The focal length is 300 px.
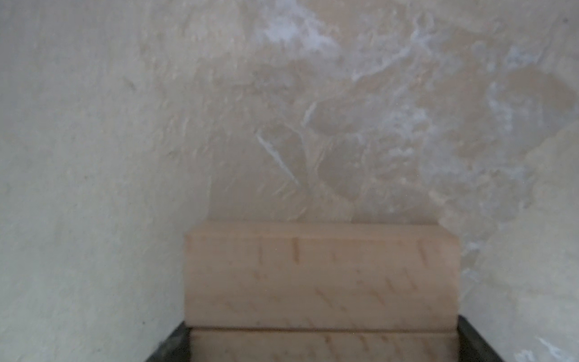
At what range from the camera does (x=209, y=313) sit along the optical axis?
0.087 meters

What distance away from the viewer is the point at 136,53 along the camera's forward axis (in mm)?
97

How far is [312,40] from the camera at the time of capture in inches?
3.59

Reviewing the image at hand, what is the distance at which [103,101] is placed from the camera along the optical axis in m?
0.100

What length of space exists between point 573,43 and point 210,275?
0.125m

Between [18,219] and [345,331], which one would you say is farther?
[18,219]

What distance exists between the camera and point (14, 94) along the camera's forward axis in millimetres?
103

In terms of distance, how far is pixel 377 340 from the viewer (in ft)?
0.271

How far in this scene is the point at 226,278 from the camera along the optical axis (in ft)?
0.280

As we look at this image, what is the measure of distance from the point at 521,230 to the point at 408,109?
0.168ft

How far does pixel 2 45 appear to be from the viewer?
0.333ft

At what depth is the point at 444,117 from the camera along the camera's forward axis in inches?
3.51

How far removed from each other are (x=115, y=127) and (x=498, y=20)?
0.122 meters

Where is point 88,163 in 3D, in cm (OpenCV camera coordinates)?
(-6.2, -0.5, 10.3)

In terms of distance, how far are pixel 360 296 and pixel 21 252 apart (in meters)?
0.107

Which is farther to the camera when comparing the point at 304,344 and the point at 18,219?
the point at 18,219

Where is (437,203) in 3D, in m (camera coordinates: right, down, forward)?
(0.047, 0.007, 0.092)

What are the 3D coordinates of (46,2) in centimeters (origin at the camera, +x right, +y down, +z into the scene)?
(-7.3, -5.1, 9.9)

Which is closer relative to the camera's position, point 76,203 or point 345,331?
point 345,331

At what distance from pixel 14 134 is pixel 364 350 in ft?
0.399
